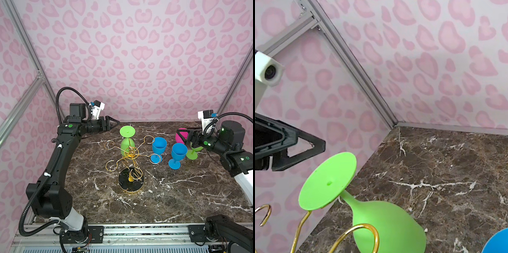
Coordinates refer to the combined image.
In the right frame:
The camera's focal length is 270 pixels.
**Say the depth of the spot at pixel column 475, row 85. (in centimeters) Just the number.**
64.3

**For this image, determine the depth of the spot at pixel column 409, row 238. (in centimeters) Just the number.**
35.5

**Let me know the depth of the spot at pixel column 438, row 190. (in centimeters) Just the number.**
63.3

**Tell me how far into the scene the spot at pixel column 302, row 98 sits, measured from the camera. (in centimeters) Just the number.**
87.1

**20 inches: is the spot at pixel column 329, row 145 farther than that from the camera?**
yes

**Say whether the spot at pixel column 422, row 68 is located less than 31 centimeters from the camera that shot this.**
no

